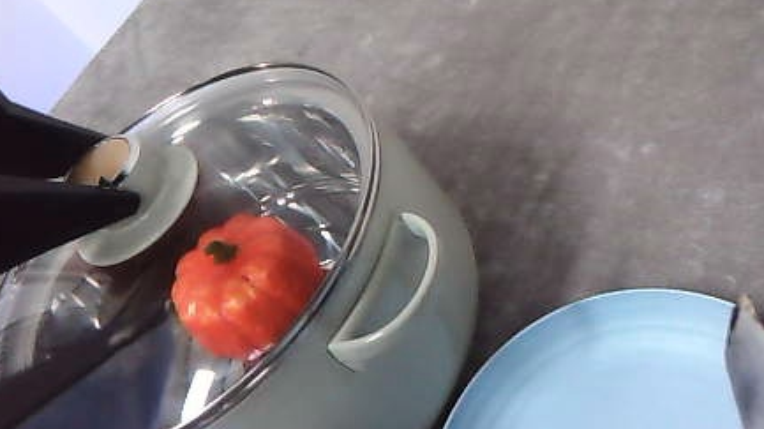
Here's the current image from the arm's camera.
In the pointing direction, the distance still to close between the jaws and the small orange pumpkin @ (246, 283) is 9.9 inches.
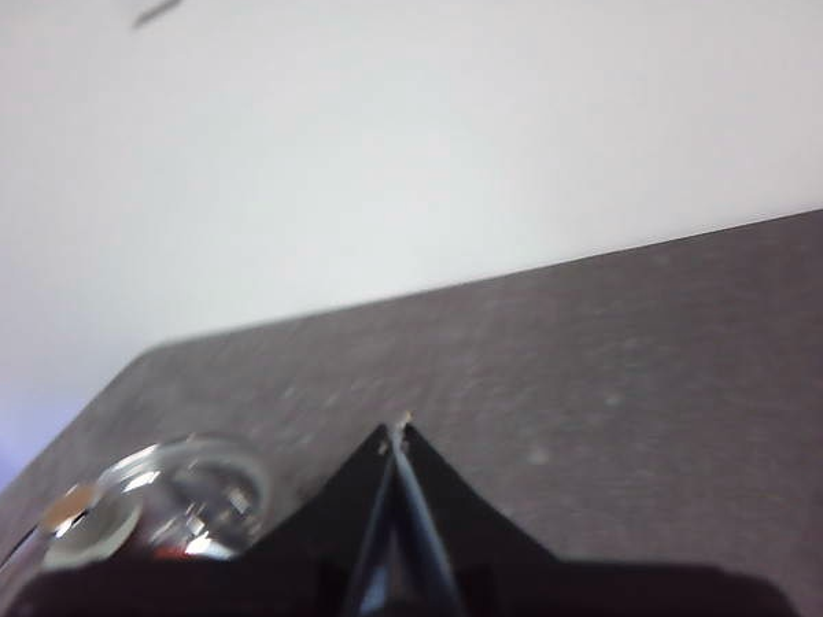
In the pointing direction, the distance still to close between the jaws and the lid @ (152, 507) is 11.8 inches.
